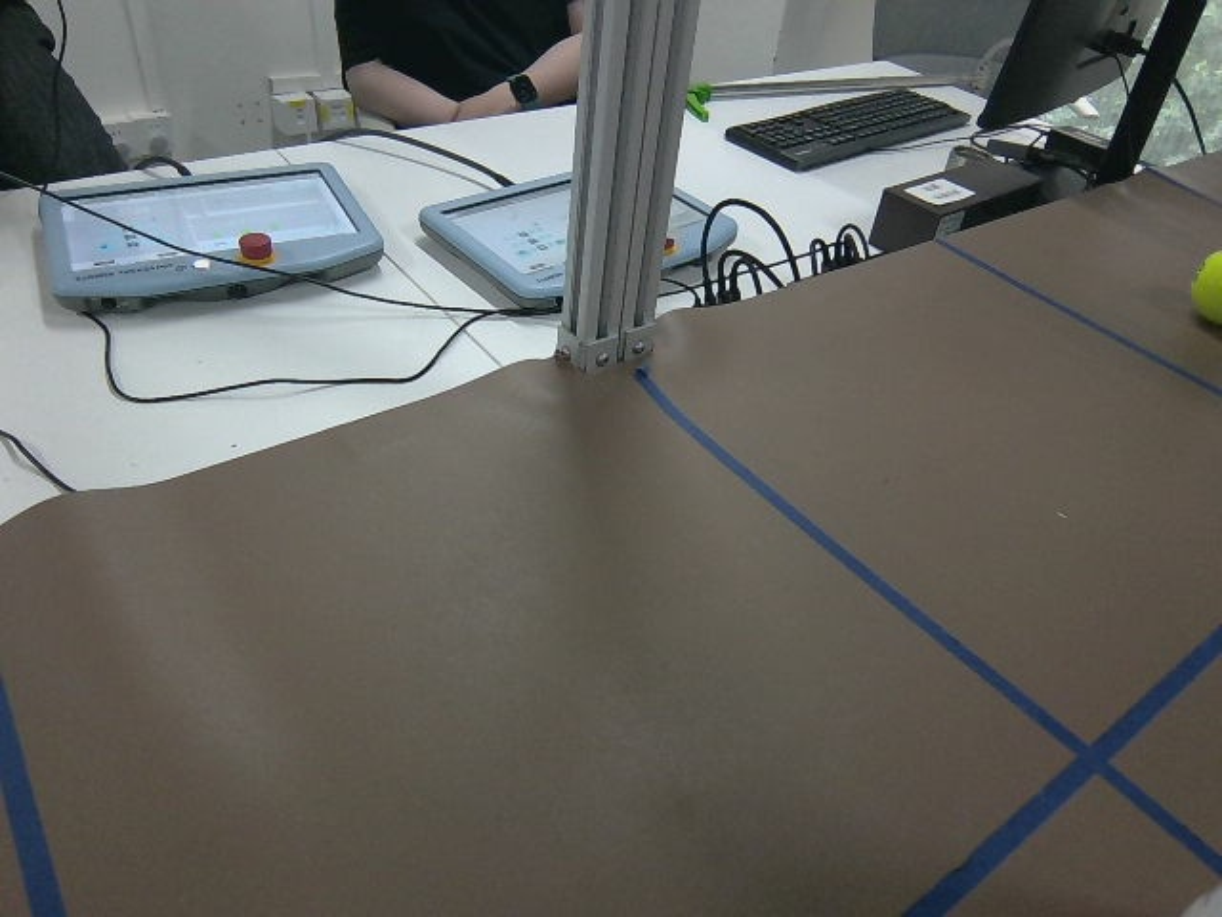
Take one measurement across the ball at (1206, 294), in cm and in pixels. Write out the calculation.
Real span ≈ 5.4 cm
Edge pixels: (1206, 256), (1206, 319)
Span in the image = 319 - 256 = 63 px
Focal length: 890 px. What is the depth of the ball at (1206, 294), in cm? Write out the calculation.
Distance = focal length × real span / span in the image = 890 × 5.4 / 63 = 76.3 cm
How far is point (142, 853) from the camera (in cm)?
34.1
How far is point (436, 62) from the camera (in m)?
1.507
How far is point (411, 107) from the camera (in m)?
1.477
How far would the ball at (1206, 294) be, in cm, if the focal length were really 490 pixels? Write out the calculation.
Distance = focal length × real span / span in the image = 490 × 5.4 / 63 = 42.0 cm
